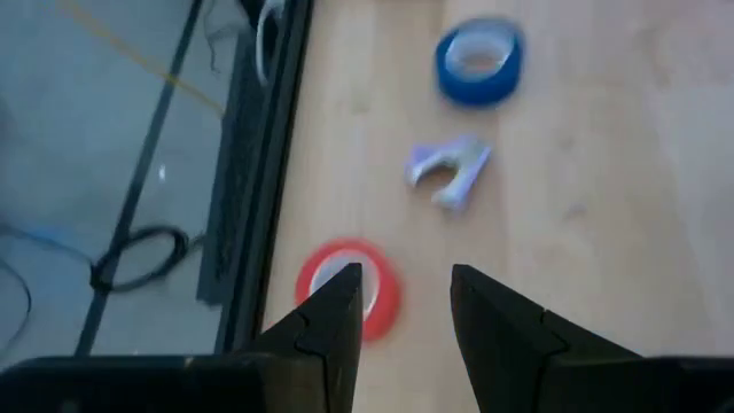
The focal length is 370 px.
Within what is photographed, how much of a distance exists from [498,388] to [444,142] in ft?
0.62

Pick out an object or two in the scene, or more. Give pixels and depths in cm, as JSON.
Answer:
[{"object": "light blue tape roll", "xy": [478, 60], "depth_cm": 25.1}, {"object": "staple remover", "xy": [468, 165], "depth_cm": 23.2}, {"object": "red roll", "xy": [379, 301], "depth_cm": 20.5}]

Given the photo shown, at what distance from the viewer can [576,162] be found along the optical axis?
231mm

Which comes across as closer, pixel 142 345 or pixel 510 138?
pixel 510 138

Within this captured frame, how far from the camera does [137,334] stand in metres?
1.25

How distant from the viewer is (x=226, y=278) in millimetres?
243

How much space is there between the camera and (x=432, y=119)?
0.880 feet

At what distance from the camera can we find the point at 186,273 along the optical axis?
1.28 meters

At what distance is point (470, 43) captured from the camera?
10.08 inches

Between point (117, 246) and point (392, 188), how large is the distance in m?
1.50

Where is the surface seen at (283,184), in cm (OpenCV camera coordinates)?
(-6.5, -2.0, 27.9)

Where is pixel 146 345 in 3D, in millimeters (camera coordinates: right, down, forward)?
(-743, 450, 1222)

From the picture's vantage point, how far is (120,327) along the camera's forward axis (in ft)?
4.19

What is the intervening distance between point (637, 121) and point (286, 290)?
249mm

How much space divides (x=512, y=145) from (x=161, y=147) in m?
1.68

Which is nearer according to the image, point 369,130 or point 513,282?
point 513,282

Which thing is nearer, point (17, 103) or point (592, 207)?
point (592, 207)

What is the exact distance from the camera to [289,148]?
290 mm
